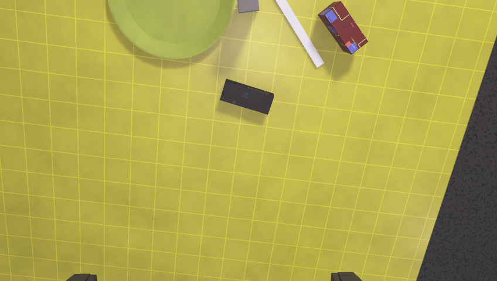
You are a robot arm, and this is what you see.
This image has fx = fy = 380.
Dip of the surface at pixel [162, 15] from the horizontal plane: 0°
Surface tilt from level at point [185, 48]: 33°
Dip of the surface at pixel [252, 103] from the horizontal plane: 0°
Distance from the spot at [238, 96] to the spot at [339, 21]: 139 mm
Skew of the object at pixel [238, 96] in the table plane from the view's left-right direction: 17°
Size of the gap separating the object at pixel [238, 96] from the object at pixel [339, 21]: 96 mm
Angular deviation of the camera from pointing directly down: 19°
